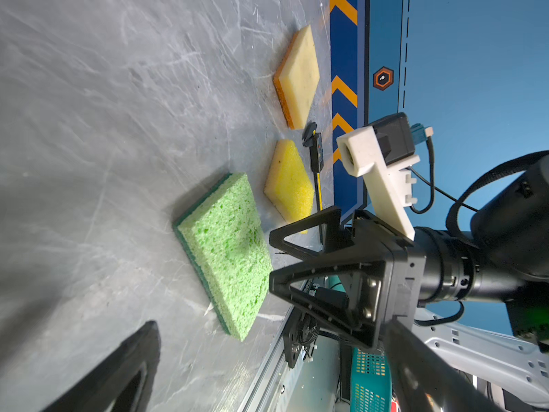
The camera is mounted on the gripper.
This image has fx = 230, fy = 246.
Question: Which way and how far, on each of its three axes, should the hand travel to reach the thick yellow sponge located at column 296, row 76? Roughly is fine. Spell it out.
Answer: right: thirty-two millimetres, up: ninety millimetres and forward: two hundred fifty millimetres

